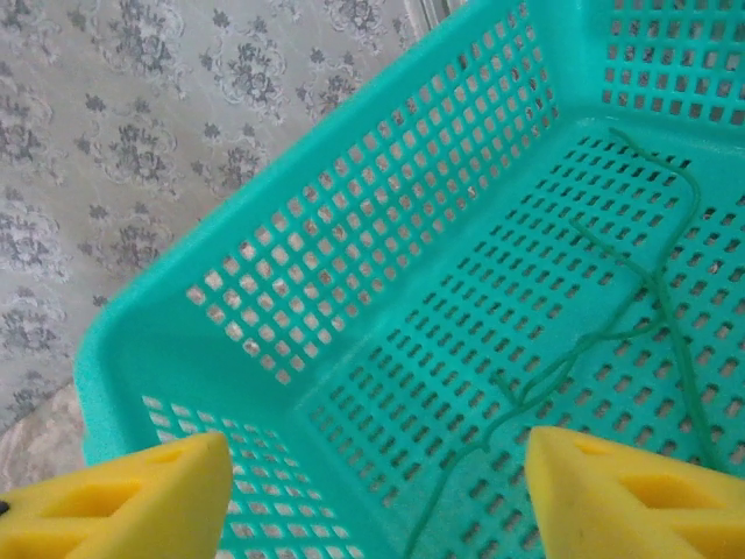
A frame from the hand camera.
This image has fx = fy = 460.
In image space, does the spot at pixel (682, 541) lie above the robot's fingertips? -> no
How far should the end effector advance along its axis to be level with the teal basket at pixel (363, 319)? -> 0.168 m
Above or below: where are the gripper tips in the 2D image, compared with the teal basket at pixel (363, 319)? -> below
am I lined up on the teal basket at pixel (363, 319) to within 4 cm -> no
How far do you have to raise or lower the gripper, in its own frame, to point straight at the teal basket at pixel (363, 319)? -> down: 0.066 m
